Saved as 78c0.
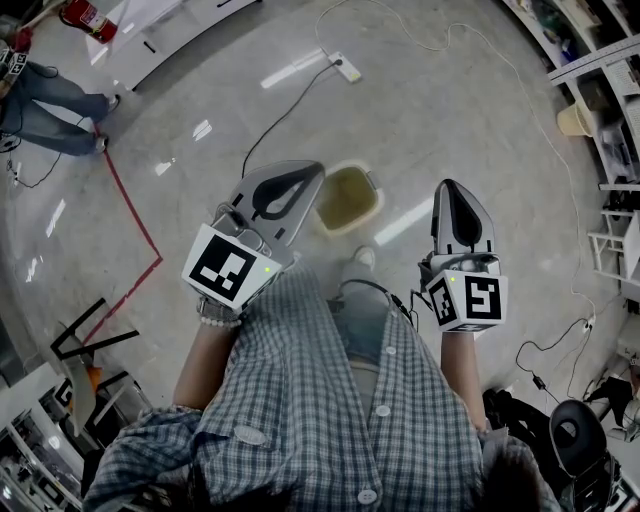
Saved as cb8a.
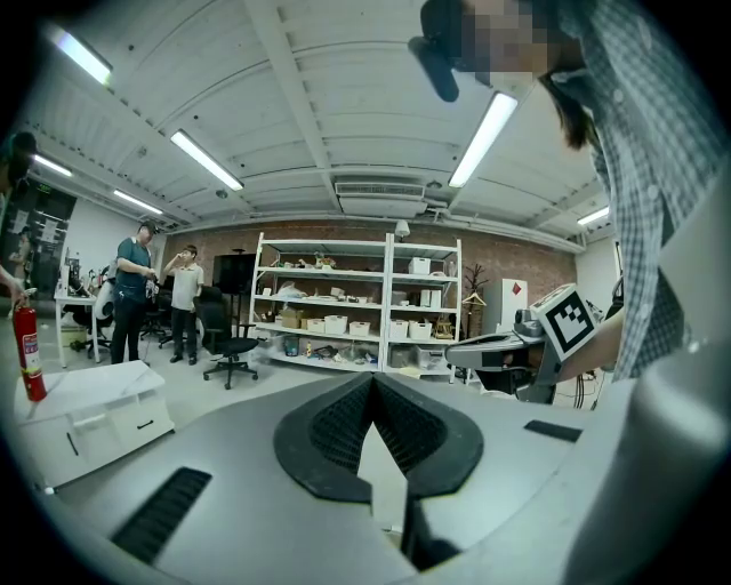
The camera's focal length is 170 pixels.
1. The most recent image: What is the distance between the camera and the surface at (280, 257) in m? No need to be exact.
2.9m
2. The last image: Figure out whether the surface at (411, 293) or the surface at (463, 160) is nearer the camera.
The surface at (463, 160)
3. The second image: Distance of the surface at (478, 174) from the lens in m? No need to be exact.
1.7m
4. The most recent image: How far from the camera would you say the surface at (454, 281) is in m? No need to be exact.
2.4m
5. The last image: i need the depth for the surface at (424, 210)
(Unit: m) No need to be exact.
2.5m
